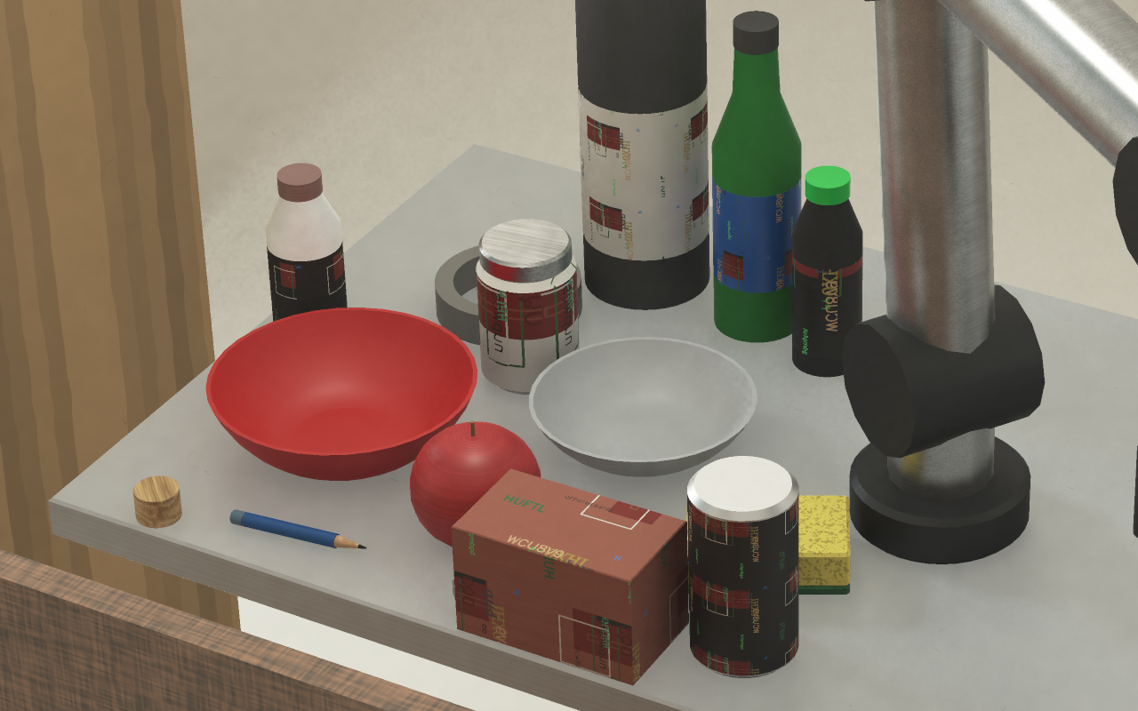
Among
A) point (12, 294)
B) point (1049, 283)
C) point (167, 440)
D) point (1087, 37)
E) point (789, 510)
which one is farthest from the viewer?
point (1049, 283)

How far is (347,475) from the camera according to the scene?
2.47m

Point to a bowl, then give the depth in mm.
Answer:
(341, 390), 2588 mm

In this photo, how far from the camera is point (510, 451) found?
240.9cm

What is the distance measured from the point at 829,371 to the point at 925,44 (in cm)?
38.6

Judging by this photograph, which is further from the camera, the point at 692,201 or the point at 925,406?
the point at 692,201

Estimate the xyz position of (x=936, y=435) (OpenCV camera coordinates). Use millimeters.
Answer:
(225, 49, 2367)

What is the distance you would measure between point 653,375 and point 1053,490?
0.928 ft

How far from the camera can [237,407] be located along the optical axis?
254.3 cm

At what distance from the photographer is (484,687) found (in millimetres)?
3477

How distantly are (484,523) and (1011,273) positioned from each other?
180.2 cm

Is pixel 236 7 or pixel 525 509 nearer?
pixel 525 509

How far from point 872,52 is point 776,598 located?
7.360ft

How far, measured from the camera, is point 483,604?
7.706ft

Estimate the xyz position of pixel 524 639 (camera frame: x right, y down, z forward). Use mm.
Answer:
(-27, 172, 2345)

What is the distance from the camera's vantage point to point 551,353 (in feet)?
8.44

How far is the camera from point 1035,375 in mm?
2378

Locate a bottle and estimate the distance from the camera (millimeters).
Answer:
(304, 245), 2590 millimeters

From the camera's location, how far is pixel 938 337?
235.1 centimetres
